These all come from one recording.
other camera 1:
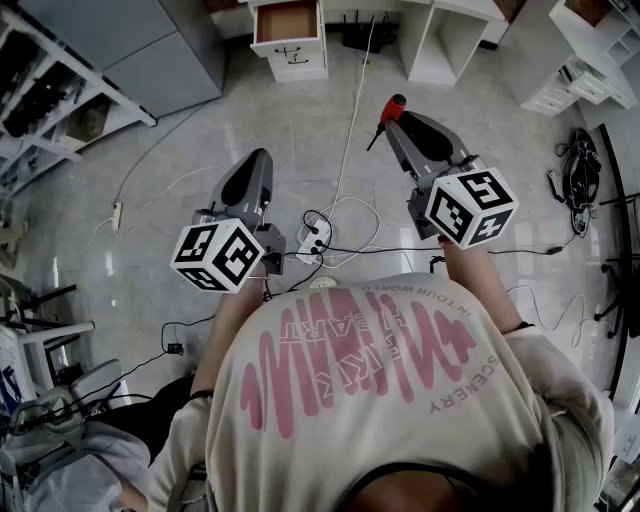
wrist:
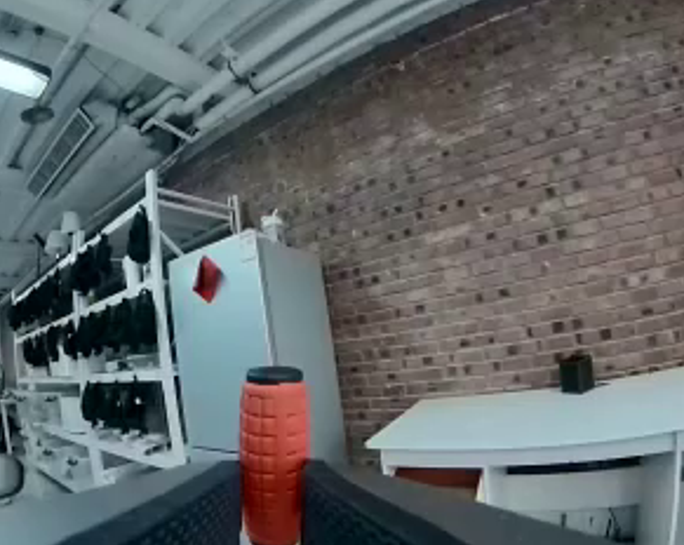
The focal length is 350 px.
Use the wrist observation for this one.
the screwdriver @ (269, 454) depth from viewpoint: 0.10 metres
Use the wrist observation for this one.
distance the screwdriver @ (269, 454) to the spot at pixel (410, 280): 1.58 metres
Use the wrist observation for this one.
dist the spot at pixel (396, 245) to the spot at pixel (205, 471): 1.64 metres
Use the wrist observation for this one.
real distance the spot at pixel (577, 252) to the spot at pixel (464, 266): 0.46 metres
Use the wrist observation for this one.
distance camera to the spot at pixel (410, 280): 1.65 metres
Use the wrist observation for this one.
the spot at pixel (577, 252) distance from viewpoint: 1.33 metres
